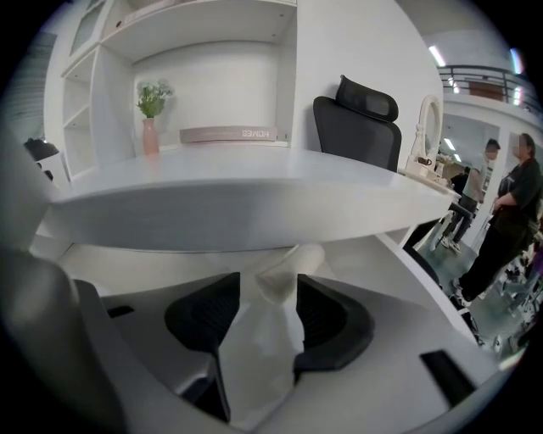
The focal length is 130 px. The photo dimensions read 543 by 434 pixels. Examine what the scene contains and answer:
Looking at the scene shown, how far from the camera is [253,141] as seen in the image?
0.33m

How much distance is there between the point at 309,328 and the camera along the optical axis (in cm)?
7.2

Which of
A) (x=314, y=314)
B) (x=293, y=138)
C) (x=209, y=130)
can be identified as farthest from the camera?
(x=293, y=138)

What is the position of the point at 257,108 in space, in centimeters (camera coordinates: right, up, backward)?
(-5.8, 44.9, -45.9)

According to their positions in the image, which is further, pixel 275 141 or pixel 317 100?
pixel 317 100

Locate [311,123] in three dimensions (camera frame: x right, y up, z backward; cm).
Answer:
(18.8, 41.4, -50.3)

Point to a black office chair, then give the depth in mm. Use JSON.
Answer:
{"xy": [356, 126], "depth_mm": 458}

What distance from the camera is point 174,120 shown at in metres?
0.40

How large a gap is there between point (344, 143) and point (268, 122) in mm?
346

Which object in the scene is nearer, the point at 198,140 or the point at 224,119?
the point at 198,140

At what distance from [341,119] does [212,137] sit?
53.5 centimetres

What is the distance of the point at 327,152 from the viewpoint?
483mm

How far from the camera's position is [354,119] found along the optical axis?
0.45 meters

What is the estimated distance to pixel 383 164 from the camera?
0.51m

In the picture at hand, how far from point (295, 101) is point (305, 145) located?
0.922 feet

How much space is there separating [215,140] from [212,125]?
0.26 m

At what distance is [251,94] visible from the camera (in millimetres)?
422

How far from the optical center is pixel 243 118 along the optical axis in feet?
1.54
